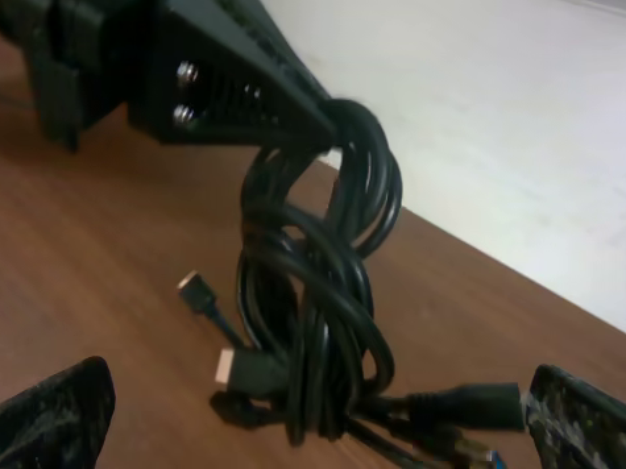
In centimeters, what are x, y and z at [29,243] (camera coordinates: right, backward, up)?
(-35.2, -53.8, -1.1)

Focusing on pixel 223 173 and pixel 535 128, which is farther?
pixel 223 173

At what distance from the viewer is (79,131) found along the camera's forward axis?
15.7 centimetres

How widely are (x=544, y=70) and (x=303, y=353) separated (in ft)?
1.80

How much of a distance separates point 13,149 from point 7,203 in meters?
0.14

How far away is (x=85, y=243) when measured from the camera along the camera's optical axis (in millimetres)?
554

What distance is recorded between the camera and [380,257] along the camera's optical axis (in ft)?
2.08

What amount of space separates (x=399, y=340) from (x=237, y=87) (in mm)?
423

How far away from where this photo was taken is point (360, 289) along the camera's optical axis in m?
0.14

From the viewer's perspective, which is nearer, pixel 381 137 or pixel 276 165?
pixel 381 137

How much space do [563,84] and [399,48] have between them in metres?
0.24

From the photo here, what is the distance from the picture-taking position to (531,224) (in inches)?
24.46

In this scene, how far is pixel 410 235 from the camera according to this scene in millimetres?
692

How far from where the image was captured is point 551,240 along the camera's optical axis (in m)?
0.61

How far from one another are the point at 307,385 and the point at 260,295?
0.04 meters

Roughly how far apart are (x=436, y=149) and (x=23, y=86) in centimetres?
80.4

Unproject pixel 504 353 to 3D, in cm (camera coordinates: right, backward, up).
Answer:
(24.0, -53.0, -15.0)

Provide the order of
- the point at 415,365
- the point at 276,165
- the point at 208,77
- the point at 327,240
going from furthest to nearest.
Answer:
the point at 415,365
the point at 276,165
the point at 208,77
the point at 327,240

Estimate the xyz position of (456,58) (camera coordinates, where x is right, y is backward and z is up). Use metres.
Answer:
(0.203, -0.596, 0.249)

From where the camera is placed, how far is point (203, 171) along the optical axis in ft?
2.39

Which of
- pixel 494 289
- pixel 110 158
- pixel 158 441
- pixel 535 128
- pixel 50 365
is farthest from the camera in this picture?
pixel 110 158

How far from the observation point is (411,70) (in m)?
0.64

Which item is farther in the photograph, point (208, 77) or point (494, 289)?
point (494, 289)
